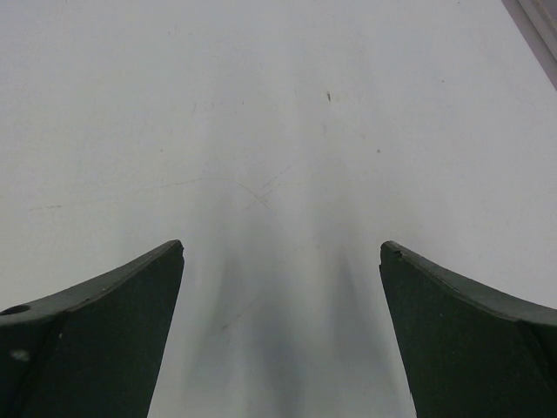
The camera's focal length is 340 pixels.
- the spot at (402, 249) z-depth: 13.3 cm
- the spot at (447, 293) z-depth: 9.0 cm
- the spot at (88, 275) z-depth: 21.1 cm
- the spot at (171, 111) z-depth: 26.9 cm
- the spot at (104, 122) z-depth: 26.8 cm
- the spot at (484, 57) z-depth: 27.6 cm
